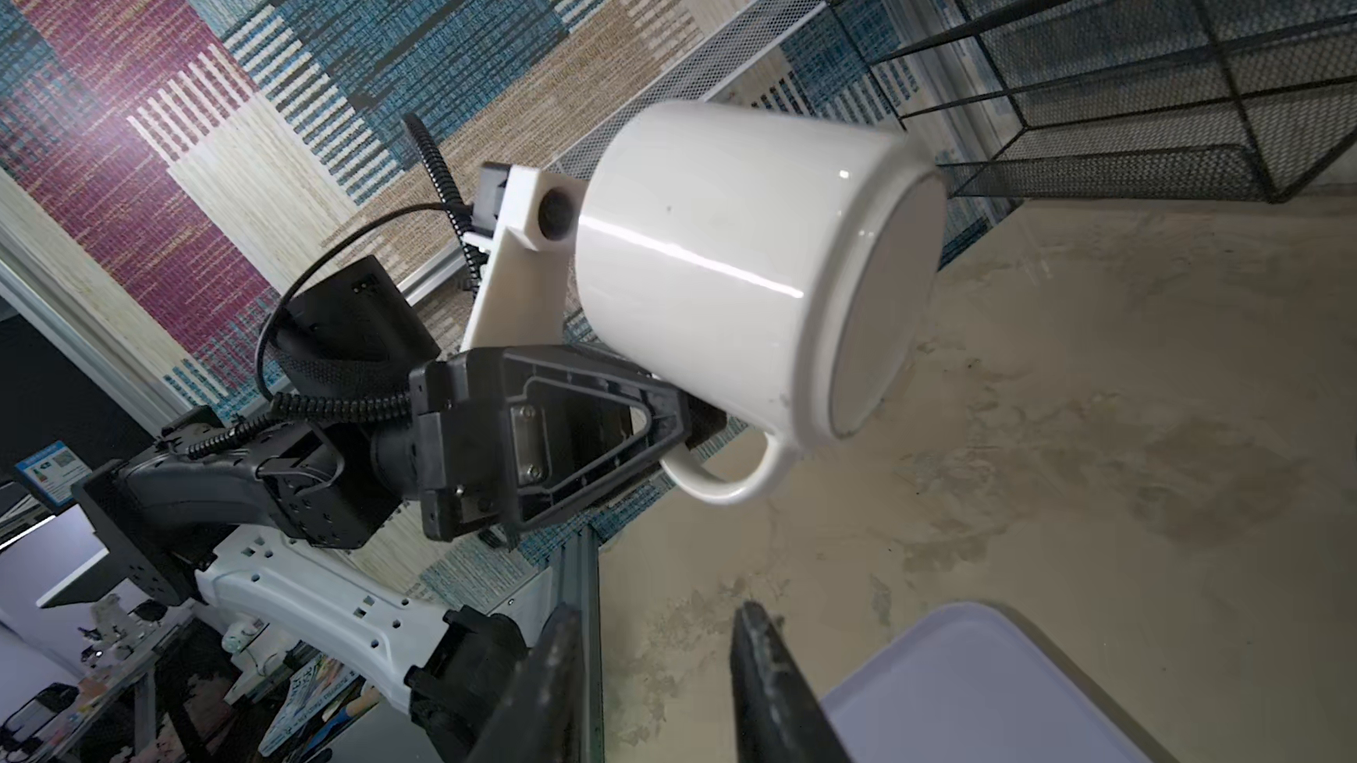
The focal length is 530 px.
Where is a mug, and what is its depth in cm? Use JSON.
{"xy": [753, 262], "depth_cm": 12.2}
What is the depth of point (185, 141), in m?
0.602
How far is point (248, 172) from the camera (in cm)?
61.8
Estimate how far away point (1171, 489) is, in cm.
31.7
